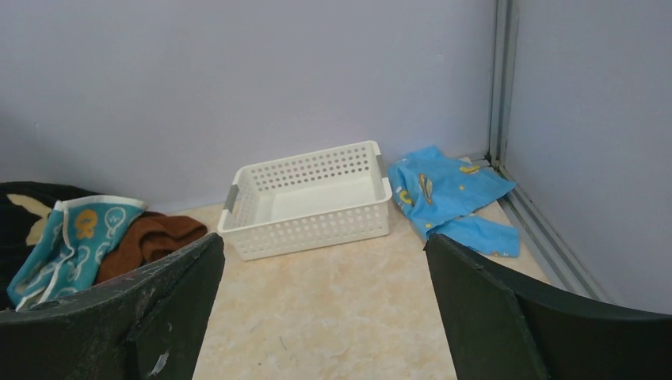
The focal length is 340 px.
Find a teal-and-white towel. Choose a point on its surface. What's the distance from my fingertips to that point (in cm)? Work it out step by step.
Where the fingertips would meet: pixel (327, 239), depth ≈ 14.9 cm
Teal-and-white towel: pixel (89, 221), depth ≈ 63.4 cm
Forward = object depth - fingertip depth = 63.4 - 14.9 = 48.5 cm
Right of the fingertips ≈ -45.7 cm
Down from the fingertips ≈ 3.4 cm
Straight-line distance = √(forward² + right² + down²) = √(48.5² + (-45.7)² + 3.4²) = 66.7 cm
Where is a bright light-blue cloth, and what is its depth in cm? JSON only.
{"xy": [441, 188], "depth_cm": 62.7}
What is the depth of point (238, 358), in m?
0.466
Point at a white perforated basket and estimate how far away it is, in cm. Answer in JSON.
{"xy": [307, 199], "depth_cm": 72.0}
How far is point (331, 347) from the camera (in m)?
0.450
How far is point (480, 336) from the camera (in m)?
0.098
